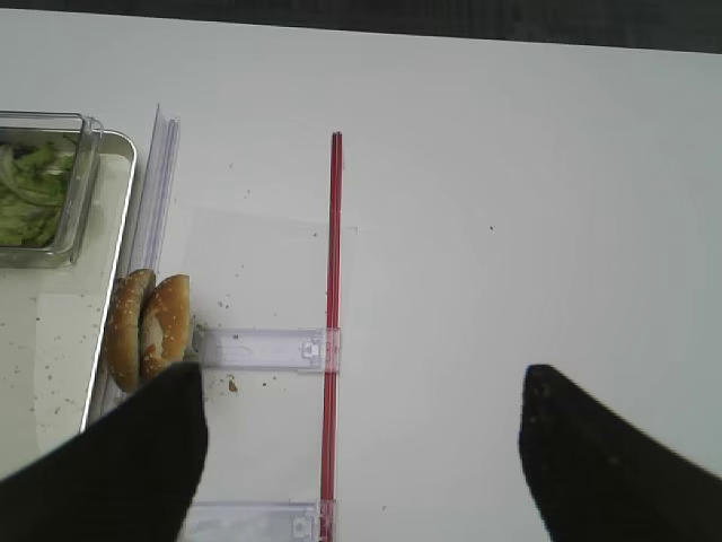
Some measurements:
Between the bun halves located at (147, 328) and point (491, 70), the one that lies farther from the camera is point (491, 70).
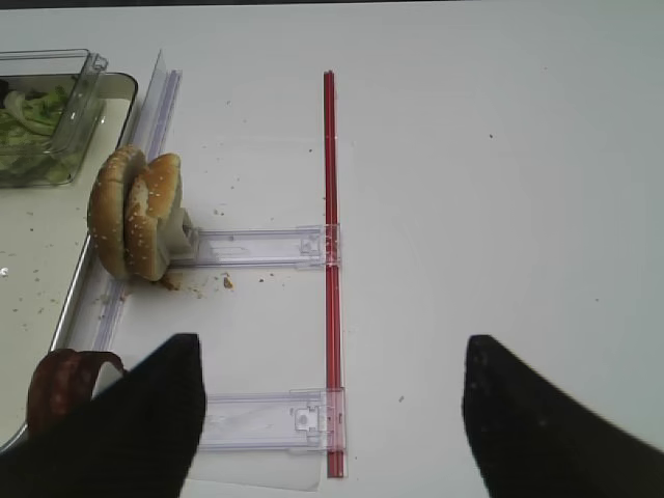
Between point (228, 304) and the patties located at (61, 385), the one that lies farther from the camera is point (228, 304).
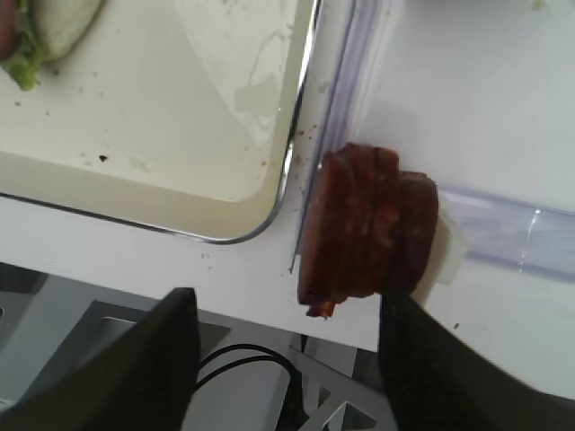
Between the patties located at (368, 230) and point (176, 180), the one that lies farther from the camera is point (176, 180).
